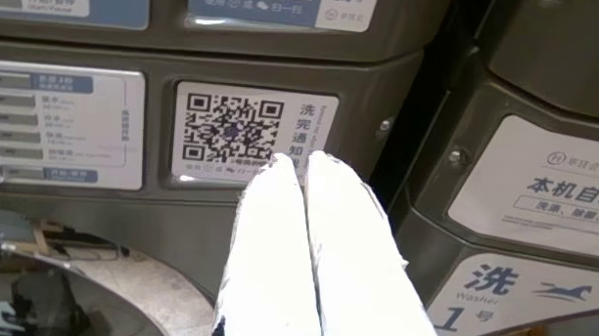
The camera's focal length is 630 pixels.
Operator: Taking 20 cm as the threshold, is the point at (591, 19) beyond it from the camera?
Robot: Yes.
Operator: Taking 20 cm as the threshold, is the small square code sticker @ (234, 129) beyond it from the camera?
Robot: Yes.
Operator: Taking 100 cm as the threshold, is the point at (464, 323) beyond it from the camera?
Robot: No.
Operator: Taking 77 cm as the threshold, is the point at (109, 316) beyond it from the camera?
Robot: No.
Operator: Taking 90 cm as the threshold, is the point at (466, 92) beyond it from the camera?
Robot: No.
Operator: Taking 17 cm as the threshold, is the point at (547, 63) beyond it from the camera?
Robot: Yes.
